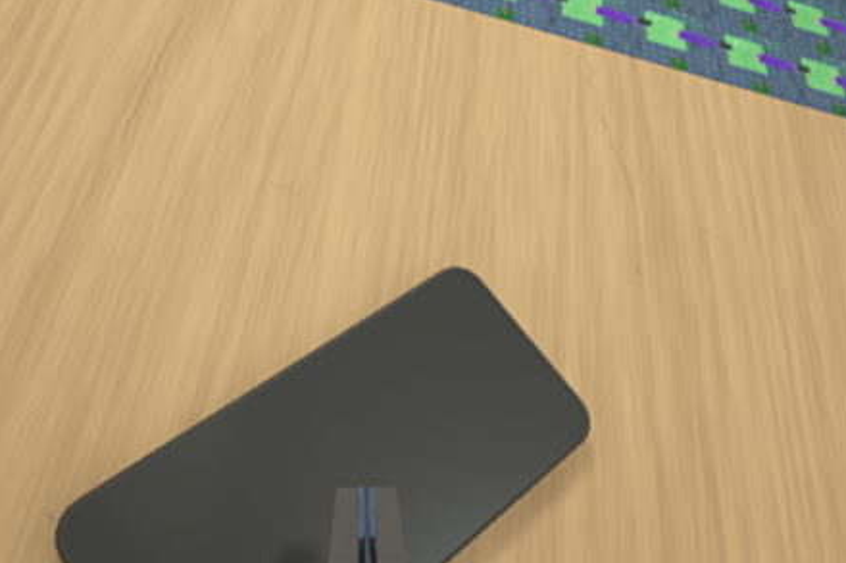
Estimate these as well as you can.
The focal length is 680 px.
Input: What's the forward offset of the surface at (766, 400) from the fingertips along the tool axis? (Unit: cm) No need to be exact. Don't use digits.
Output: Ten centimetres.
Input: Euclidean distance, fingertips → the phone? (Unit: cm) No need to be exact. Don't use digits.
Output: Six centimetres.
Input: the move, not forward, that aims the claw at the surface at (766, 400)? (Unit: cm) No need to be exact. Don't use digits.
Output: Fourteen centimetres right, zero centimetres up.
